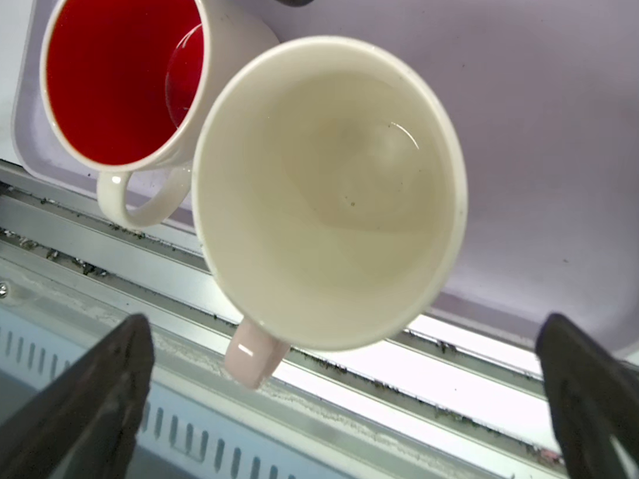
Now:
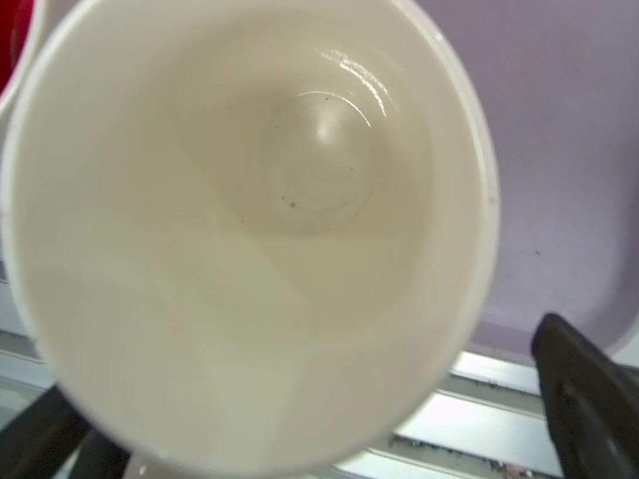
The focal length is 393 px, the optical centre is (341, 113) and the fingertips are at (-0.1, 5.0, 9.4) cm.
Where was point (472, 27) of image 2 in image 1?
[506, 69]
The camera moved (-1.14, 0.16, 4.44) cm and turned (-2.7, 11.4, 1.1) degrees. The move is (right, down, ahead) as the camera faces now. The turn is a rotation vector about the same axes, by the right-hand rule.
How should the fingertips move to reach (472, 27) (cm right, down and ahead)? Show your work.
Match in image 1: (506, 69)
Lens distortion: small
Without the rotation = (506, 69) rotated by (2.7, -11.4, -1.1) degrees = (420, 51)
Parallax in x = 420 - 472 = -52 px
Pixels from centre = 420 - 341 = 79 px
Depth = (focal length * move right - pixels from centre * move ahead) / parallax = (393 * (-1.14) - 79 * 4.44) / (-52) = (-448.02 - 350.76) / (-52) = -798.78 / (-52) = 15.4 cm
Right of the camera ≈ 5.2 cm
Down from the camera ≈ -3.2 cm
From the fingertips = (right, down, depth) - fingertips = (5.2, -3.2, 15.4) - (-0.1, 5.0, 9.4) = (5.3, -8.2, 6.0) cm
Would the fingertips close on that exact spot? no
